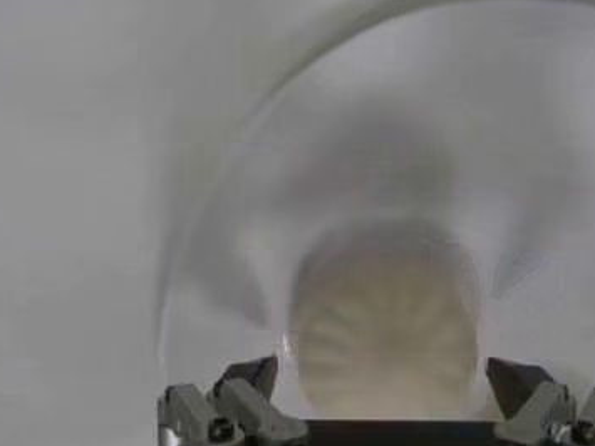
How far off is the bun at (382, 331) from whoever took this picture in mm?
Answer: The bun at (382, 331) sits about 261 mm away.
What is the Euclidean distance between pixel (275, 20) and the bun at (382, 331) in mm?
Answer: Around 153 mm, point to point.
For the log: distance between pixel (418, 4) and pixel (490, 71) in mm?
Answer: I'd say 49 mm.
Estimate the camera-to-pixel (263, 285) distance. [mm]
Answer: About 248 mm from the camera.
